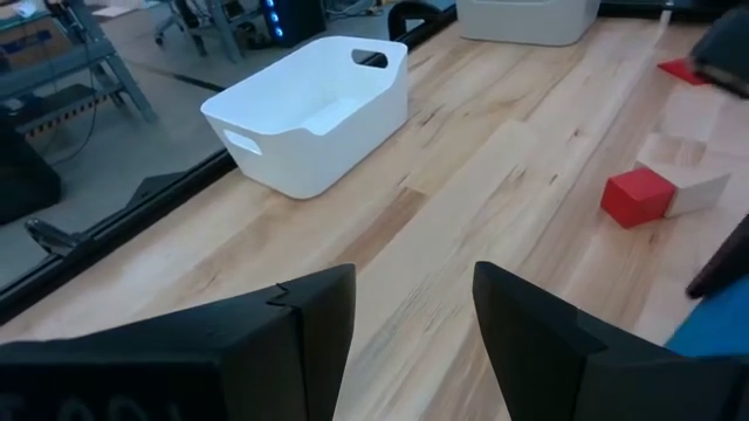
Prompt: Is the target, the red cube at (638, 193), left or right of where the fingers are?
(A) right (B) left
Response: A

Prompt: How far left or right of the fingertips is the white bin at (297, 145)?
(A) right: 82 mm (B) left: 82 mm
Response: B

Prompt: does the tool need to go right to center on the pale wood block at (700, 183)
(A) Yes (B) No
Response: A

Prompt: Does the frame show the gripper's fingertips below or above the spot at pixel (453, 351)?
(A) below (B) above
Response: B

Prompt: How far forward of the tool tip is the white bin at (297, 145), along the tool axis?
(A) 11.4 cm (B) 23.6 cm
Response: B

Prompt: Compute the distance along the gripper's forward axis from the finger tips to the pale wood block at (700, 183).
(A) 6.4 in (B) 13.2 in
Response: A

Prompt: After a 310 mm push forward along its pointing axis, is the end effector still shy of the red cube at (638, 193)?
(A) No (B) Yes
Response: A

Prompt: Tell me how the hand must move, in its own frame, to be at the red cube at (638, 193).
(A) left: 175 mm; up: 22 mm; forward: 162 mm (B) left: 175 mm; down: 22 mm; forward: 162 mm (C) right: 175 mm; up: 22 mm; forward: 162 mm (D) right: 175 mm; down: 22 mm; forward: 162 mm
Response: D

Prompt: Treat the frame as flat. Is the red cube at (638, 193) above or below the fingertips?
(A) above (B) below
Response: A

